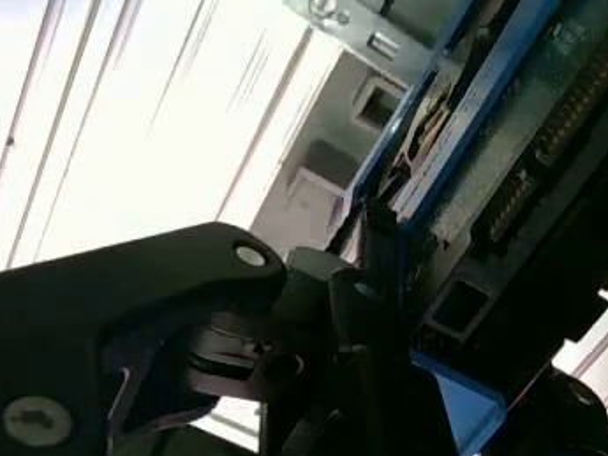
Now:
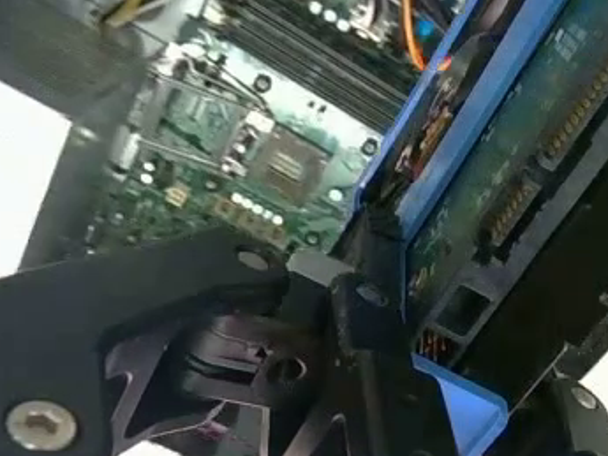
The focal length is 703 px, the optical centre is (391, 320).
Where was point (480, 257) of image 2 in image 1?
moved
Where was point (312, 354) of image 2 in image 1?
moved
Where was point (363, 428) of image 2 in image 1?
on the gripper
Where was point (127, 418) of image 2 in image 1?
on the gripper
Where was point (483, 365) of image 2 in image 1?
moved
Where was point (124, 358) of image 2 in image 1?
on the gripper
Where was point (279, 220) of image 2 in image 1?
out of view
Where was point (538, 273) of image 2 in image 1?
moved
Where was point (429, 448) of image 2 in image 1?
on the gripper
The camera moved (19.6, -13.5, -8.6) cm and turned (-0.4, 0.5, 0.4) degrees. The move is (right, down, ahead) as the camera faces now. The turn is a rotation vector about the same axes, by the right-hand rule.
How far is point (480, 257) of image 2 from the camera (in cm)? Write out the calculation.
Match in image 1: it moved, so can't triangulate
Depth ~ 11.5 cm
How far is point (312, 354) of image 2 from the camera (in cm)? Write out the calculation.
Match in image 1: it moved, so can't triangulate
Depth ~ 11.0 cm
